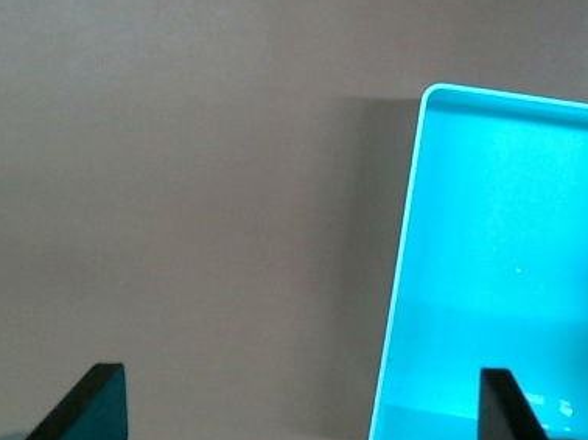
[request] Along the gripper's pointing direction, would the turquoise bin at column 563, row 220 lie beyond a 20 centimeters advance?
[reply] yes
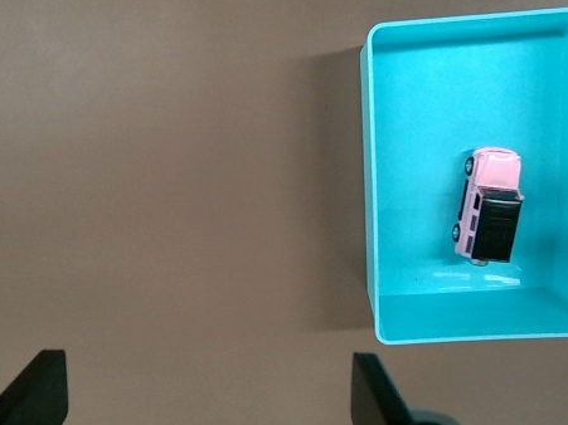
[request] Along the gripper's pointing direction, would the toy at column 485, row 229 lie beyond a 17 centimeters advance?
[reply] yes
